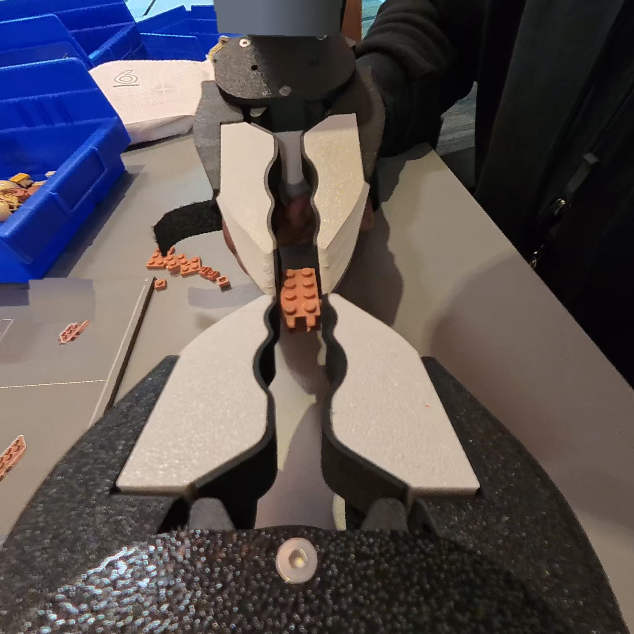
- Give me the direct distance from the worktop at <468, 272> to point <383, 17>.
- The distance is about 0.272 meters.
- The worktop at <468, 272> nearer to the lens than point <542, 332>?
- nope
- Estimate how far from the lens point <48, 370> is.
- Point <48, 370> sits about 0.215 meters away.
